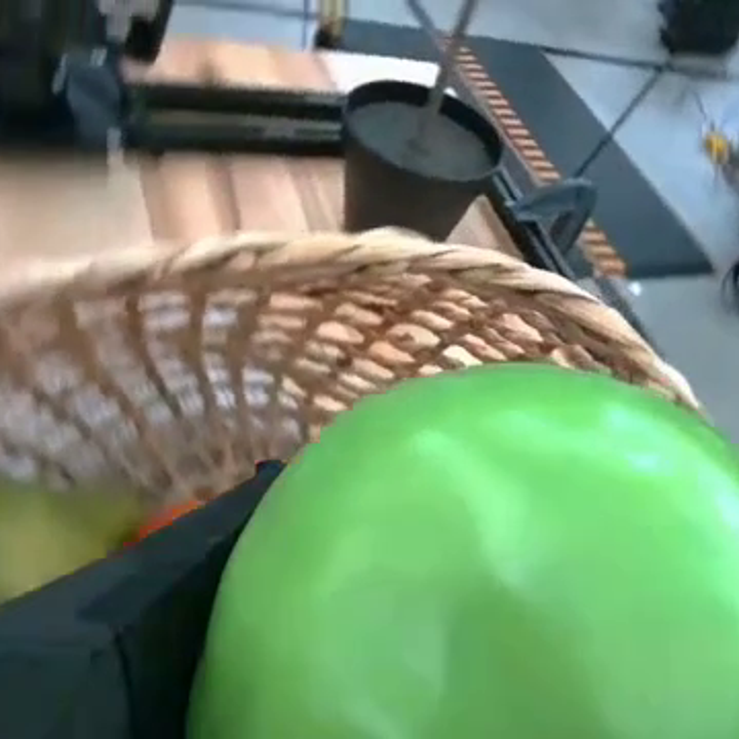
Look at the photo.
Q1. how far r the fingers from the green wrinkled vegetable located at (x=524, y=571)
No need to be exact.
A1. 5 cm

